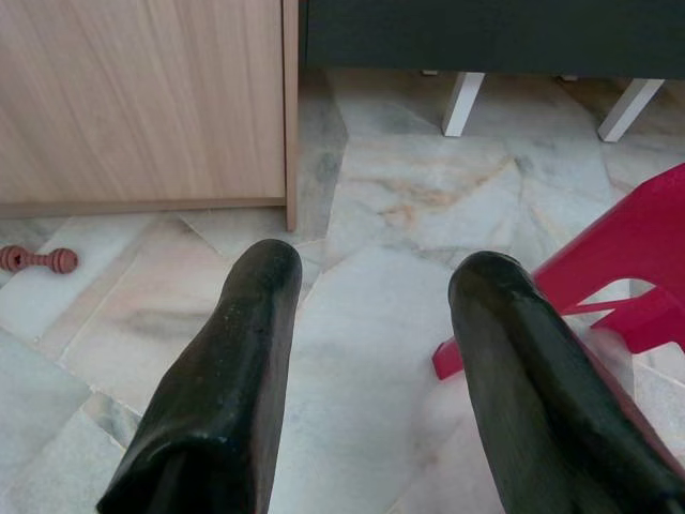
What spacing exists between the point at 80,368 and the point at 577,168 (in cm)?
107.0

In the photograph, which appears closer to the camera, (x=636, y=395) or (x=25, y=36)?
(x=25, y=36)

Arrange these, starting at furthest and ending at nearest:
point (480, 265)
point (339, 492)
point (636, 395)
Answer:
point (636, 395) → point (339, 492) → point (480, 265)

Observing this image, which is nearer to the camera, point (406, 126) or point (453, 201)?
point (453, 201)

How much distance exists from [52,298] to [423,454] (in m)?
0.62

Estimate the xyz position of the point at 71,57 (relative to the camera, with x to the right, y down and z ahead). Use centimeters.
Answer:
(-31.0, -22.5, 48.5)

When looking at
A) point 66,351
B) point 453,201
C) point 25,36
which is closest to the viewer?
point 25,36

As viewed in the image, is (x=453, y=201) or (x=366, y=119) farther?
(x=366, y=119)

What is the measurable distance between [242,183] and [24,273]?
0.39 m

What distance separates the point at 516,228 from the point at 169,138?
664 millimetres

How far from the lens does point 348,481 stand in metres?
0.58

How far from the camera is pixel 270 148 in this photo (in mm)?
635

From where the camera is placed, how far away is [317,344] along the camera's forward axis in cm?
68.8

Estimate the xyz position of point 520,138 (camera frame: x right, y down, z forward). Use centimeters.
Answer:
(42.5, -28.7, 104.6)

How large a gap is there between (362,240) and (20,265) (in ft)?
1.87

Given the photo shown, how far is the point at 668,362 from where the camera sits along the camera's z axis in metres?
0.74

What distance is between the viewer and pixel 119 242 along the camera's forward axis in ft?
2.47

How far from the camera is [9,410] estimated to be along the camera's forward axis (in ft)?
1.92

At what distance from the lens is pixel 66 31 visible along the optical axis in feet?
1.51

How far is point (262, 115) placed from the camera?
1.917ft

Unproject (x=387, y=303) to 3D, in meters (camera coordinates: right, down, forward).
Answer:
(0.073, 0.080, 0.745)

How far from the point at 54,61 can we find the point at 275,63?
24.8 centimetres

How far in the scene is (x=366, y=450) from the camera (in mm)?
605
